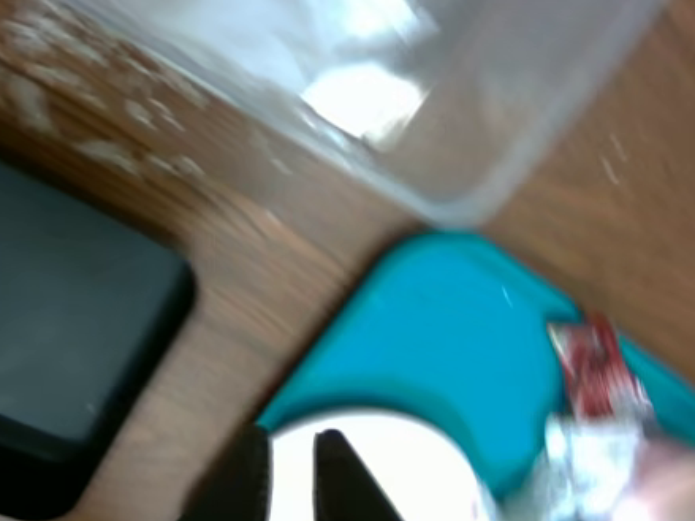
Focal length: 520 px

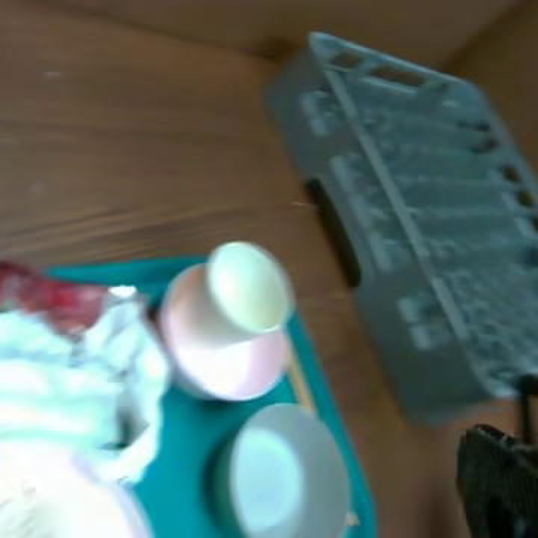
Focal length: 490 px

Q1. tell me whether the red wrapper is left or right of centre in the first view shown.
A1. right

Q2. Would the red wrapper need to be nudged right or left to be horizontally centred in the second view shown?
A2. right

